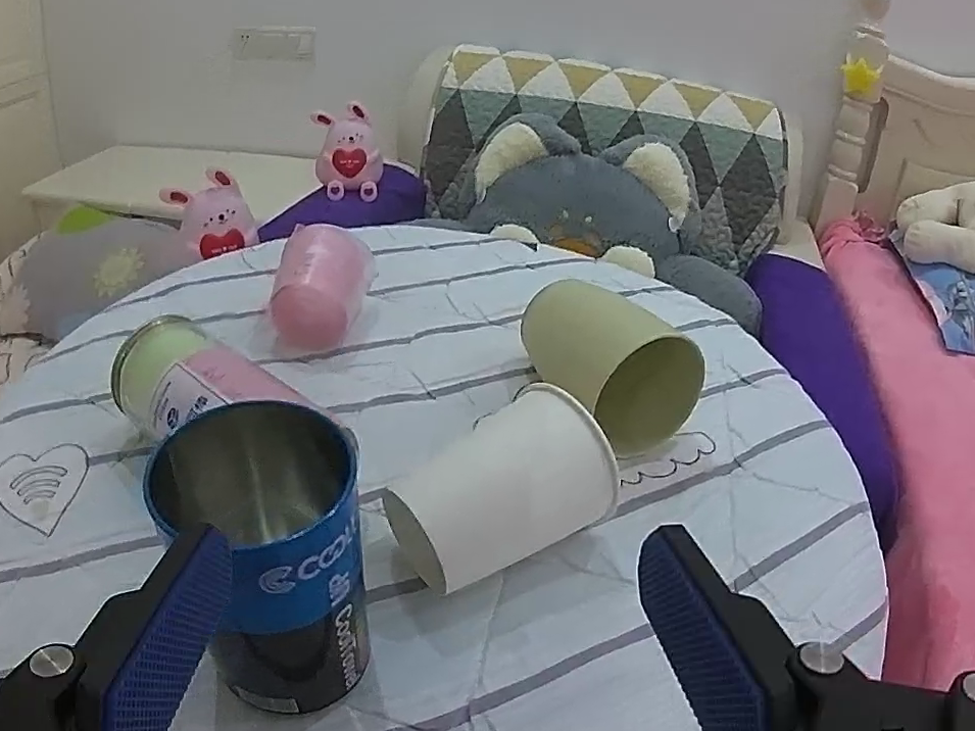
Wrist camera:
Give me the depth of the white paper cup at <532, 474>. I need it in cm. Approximately 25.2 centimeters
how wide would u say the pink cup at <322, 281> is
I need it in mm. Approximately 58 millimeters
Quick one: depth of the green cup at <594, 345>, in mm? Approximately 322 millimeters
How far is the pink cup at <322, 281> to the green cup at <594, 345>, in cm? Approximately 17.4 centimeters
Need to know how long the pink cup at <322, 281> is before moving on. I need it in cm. Approximately 8.5 centimeters
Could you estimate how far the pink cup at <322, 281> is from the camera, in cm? Approximately 39.0 centimeters
